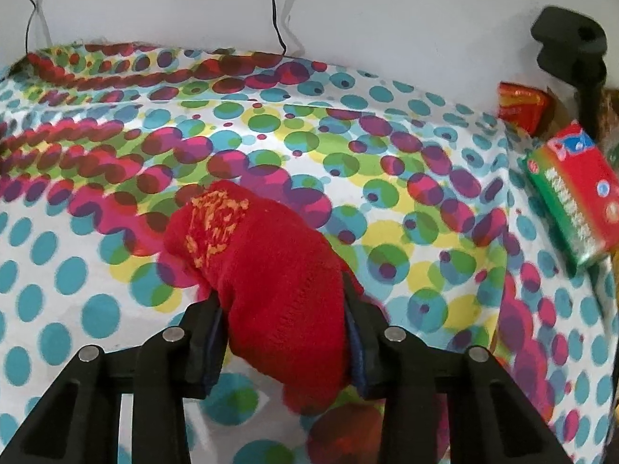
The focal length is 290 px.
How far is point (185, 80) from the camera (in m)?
0.256
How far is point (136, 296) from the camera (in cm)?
12.8
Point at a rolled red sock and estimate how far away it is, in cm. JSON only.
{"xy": [269, 276], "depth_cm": 9.1}
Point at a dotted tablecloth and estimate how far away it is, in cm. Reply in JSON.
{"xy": [47, 310], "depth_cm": 11.5}
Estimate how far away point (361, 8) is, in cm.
22.0
